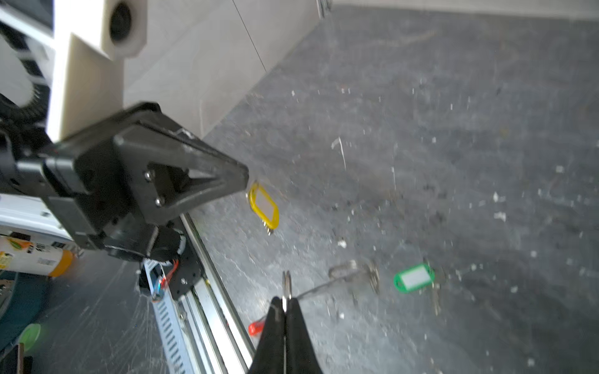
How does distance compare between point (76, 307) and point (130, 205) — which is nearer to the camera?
point (130, 205)

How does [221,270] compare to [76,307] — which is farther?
[76,307]

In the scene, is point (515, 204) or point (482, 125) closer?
point (515, 204)

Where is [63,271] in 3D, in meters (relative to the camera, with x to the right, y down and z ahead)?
(-0.591, 0.210, 0.558)

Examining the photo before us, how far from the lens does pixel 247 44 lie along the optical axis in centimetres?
63.7

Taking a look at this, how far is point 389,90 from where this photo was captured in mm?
420

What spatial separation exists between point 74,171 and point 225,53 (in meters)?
0.623

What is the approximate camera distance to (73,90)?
0.114 meters

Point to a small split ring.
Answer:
(286,284)

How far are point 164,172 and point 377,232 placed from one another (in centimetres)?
28.3

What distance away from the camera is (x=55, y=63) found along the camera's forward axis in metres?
0.105

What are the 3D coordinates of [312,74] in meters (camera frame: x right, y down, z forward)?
(0.067, -0.273, 0.541)

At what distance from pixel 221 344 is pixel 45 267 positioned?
545mm

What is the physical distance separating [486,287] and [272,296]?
27.1 cm

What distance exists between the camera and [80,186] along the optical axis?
0.111m

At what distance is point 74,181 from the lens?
109 mm

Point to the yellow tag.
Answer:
[264, 207]

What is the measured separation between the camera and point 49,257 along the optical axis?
1.740 ft

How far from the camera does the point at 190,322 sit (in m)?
0.358
